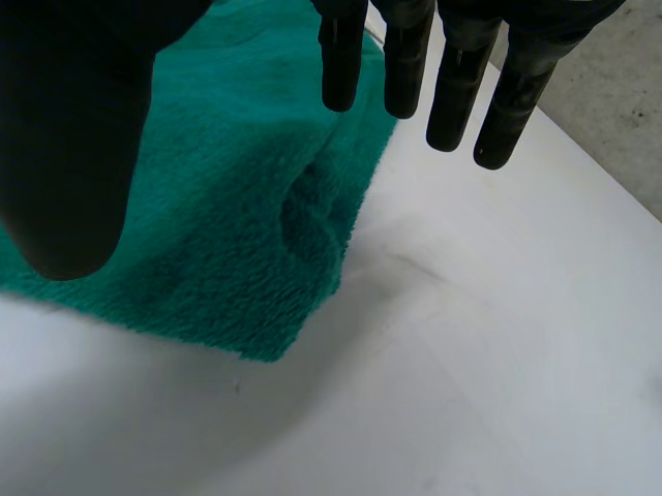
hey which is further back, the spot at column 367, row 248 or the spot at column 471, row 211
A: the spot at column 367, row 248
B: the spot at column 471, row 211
B
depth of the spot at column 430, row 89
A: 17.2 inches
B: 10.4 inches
A
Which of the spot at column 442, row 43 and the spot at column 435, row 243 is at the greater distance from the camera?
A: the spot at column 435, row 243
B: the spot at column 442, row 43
B
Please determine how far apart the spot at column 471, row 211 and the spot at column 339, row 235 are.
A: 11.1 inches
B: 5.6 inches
B
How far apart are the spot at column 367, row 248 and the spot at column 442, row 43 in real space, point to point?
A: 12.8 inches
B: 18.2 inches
B
